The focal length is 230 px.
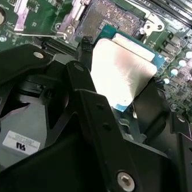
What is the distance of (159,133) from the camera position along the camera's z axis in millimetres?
118

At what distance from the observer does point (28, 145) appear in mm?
204

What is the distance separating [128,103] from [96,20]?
4.55 inches

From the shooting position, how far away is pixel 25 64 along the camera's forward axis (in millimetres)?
93

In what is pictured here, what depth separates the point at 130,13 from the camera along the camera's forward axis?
23.1 centimetres

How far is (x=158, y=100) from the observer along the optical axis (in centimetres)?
13.3

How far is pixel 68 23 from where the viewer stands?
0.24m

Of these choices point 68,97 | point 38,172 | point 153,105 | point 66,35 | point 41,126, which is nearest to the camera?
point 38,172

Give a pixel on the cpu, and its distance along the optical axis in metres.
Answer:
[123, 72], 0.147 metres

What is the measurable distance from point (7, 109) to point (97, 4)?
0.17 meters

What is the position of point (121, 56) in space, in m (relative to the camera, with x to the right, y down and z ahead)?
(0.016, -0.024, 0.140)

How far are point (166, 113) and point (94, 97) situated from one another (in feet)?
0.17

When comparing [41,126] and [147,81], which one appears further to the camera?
[41,126]

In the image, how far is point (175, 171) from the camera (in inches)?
3.20

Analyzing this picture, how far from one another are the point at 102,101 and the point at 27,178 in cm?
4.0

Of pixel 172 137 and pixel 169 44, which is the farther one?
pixel 169 44

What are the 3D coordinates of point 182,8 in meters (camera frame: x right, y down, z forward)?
(0.087, -0.089, 0.223)

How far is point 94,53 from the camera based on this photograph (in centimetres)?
13.9
